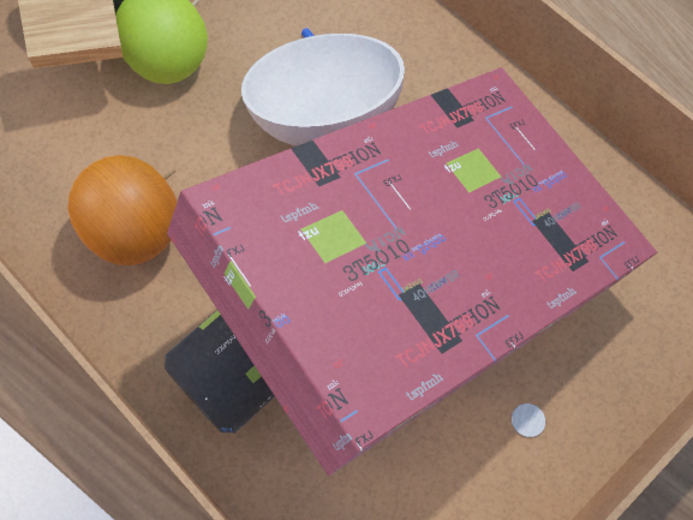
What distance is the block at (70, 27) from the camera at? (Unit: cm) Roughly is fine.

54

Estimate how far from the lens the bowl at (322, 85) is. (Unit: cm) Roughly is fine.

62

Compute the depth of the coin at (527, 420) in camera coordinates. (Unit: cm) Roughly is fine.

54

